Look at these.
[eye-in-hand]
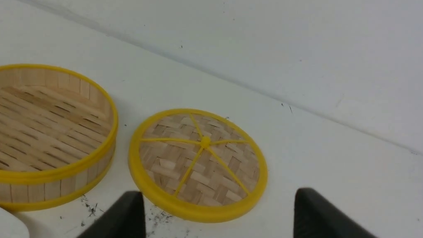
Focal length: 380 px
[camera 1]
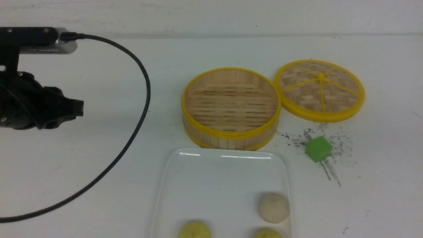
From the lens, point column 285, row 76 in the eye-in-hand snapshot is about 0.767 m away.
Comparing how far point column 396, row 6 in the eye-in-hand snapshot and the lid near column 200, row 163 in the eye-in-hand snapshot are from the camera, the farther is point column 396, row 6 in the eye-in-hand snapshot.
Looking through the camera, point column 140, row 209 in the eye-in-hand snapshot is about 0.109 m away.
